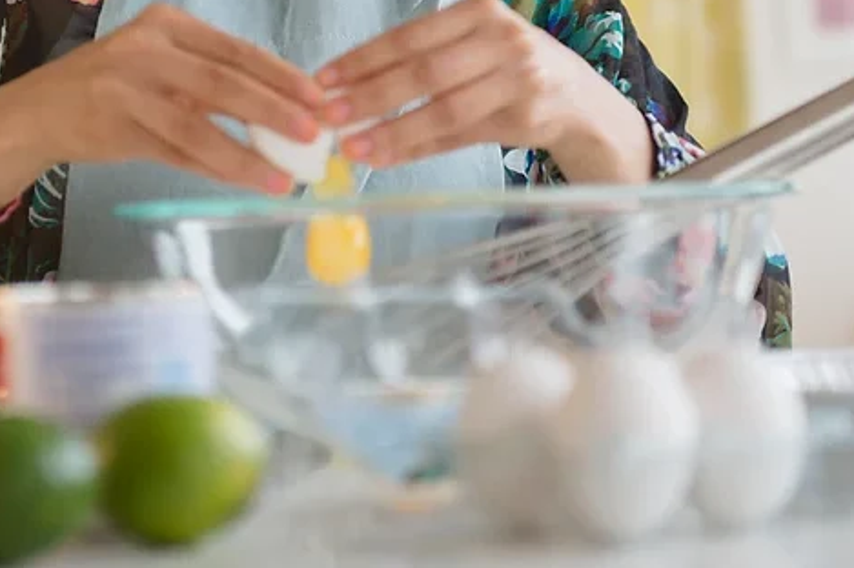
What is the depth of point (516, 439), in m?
0.661
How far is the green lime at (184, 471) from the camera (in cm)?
65.3
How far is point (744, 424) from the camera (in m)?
0.676
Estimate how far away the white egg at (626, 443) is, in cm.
64.9
